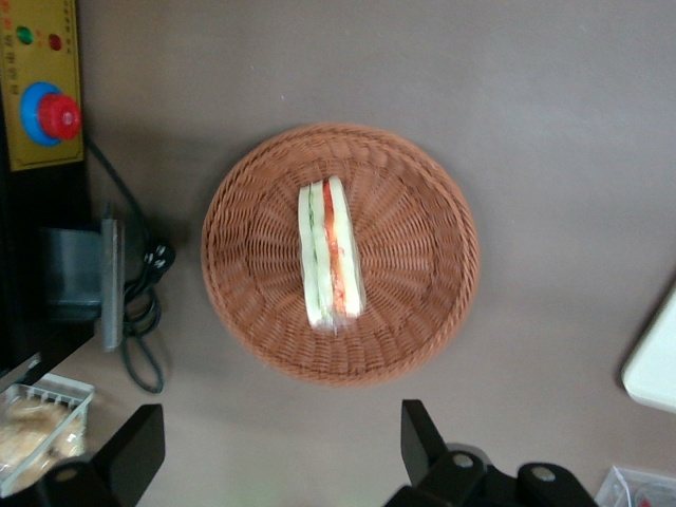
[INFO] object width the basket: 11.5 inches
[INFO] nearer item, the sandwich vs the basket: the sandwich
